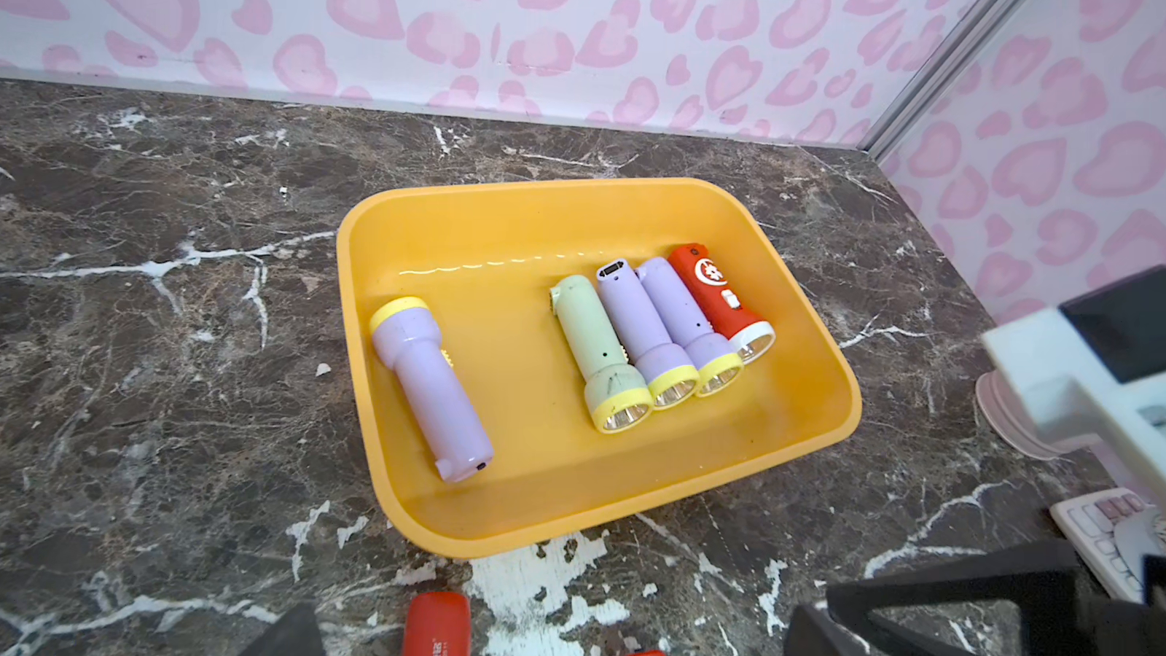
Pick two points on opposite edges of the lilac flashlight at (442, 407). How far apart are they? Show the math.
Real span ≈ 12.3 cm
Opposite edges: (388, 303), (476, 471)
Span in the image = sqrt((476 - 388)^2 + (471 - 303)^2) = 190 px
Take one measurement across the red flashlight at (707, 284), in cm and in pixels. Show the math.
Real span ≈ 11.9 cm
Opposite edges: (677, 248), (764, 353)
Span in the image = sqrt((764 - 677)^2 + (353 - 248)^2) = 136 px
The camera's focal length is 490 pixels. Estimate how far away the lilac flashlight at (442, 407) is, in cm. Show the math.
Depth = focal length * real span / span in the image = 490 * 12.3 / 190 = 31.7 cm
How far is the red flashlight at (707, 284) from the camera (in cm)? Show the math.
Depth = focal length * real span / span in the image = 490 * 11.9 / 136 = 42.9 cm
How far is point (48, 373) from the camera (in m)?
0.30
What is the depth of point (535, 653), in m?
0.29
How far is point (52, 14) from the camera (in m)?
0.42
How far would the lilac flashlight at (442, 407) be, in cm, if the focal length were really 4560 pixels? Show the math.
Depth = focal length * real span / span in the image = 4560 * 12.3 / 190 = 295.2 cm
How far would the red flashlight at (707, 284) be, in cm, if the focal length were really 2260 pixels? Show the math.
Depth = focal length * real span / span in the image = 2260 * 11.9 / 136 = 197.8 cm
